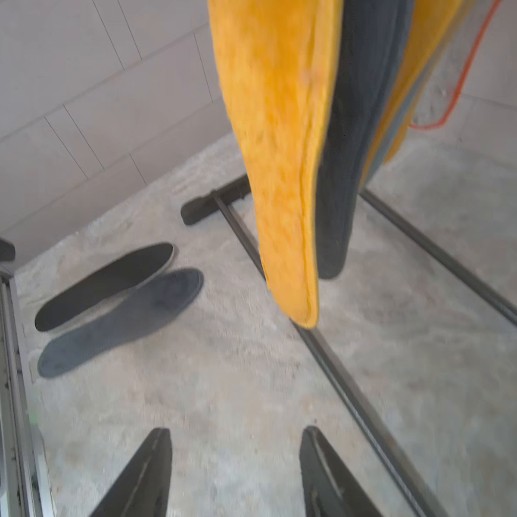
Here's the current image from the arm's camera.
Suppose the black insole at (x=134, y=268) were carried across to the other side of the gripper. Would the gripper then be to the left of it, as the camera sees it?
yes

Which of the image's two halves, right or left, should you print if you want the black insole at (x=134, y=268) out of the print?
right

